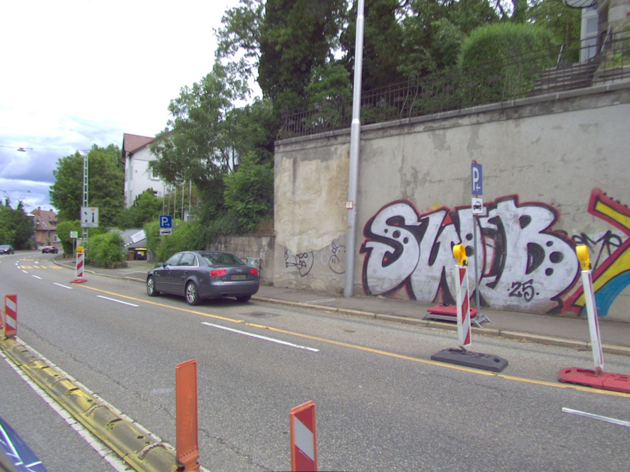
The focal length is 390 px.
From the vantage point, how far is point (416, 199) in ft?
31.7

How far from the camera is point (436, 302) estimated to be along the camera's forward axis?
937cm

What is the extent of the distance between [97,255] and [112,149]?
2338 inches

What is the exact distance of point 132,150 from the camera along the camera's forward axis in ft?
198

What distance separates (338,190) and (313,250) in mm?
1983

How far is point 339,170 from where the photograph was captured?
11398 millimetres

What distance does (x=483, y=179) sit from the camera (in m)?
8.71

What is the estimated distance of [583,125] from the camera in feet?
24.7

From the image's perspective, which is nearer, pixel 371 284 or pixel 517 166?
pixel 517 166

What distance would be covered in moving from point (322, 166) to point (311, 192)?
0.85 m

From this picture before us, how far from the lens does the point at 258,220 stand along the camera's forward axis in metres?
14.1

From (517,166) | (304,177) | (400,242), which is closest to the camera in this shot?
(517,166)

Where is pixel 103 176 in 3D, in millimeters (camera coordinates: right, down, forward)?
(-25222, -6953, 46661)

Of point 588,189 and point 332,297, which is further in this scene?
point 332,297

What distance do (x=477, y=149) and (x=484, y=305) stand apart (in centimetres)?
336

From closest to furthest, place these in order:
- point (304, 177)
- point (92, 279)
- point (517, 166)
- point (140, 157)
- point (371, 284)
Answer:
point (517, 166) < point (371, 284) < point (304, 177) < point (92, 279) < point (140, 157)

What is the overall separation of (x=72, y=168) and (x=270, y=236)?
4281cm

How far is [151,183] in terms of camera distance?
5802cm

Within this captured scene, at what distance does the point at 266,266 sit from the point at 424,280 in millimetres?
5991

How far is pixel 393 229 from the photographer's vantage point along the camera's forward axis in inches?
399

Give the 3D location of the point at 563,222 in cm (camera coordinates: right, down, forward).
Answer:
(490, -26, 777)

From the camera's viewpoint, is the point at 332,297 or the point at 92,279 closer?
the point at 332,297

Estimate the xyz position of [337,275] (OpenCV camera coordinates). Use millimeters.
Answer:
(650, 1128, 11428)
